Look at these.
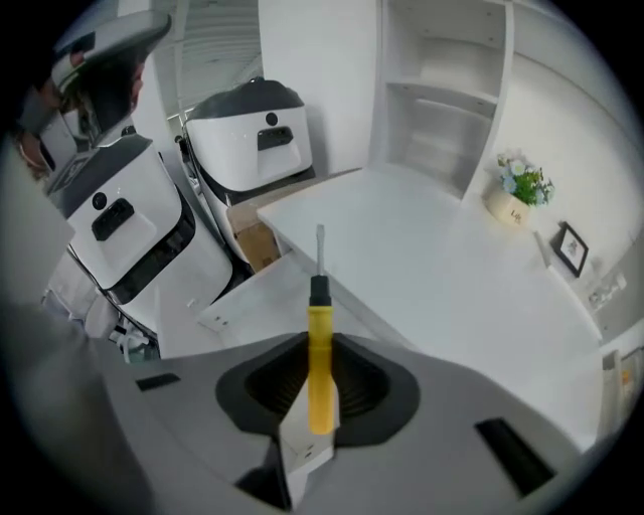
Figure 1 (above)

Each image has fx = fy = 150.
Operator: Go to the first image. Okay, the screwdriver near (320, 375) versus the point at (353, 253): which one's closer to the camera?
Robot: screwdriver near (320, 375)
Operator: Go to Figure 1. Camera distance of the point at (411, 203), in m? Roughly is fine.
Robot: 0.28
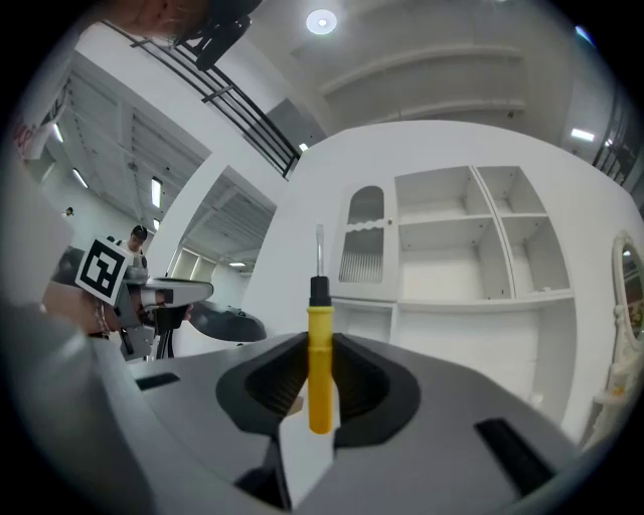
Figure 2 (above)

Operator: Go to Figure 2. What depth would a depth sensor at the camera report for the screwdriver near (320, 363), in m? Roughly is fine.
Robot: 0.10
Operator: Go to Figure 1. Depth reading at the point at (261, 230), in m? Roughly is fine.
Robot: 0.40
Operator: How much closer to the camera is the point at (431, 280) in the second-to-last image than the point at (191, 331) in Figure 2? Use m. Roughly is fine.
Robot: 0.36
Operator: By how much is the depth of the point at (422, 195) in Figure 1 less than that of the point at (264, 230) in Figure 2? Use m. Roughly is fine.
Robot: 2.65
